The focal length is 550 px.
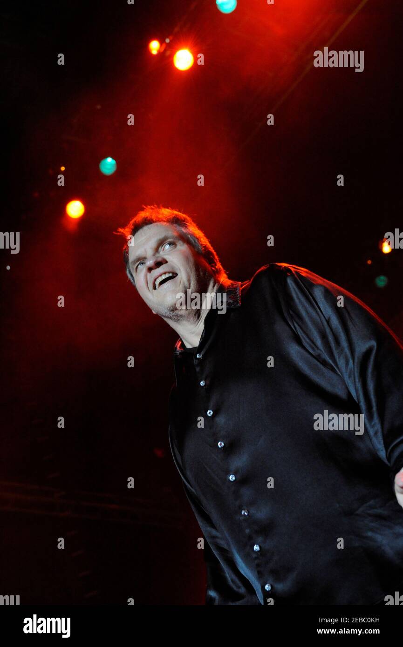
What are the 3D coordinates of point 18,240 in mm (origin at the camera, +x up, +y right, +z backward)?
(513, -1135, -3396)

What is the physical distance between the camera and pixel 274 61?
301 centimetres

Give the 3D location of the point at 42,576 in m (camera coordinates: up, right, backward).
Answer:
(-1.58, -0.99, -3.41)

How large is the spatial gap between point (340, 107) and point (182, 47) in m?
0.93

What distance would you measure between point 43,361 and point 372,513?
2.55 metres

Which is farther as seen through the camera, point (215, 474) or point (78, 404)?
point (78, 404)

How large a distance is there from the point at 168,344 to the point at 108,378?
480 mm

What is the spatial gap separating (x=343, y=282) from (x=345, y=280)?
0.02 meters

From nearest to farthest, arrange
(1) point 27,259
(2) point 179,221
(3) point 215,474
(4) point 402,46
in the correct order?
(3) point 215,474, (2) point 179,221, (4) point 402,46, (1) point 27,259

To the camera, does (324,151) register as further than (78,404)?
No

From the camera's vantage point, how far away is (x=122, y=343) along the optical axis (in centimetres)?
377

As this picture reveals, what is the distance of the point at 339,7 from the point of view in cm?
277

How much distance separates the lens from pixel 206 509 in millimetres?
1921

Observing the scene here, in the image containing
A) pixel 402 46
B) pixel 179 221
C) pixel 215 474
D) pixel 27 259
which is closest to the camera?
pixel 215 474

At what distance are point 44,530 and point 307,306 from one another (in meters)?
2.64

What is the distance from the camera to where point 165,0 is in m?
2.88

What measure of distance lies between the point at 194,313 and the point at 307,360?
1.65 ft

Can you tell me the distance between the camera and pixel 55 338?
11.7ft

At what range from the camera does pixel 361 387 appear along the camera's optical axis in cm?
153

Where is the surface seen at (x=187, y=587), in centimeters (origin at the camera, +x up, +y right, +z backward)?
(-194, -10, -402)

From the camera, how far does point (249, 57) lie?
303 cm

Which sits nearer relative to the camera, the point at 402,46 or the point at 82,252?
the point at 402,46

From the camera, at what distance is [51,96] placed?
3.16m
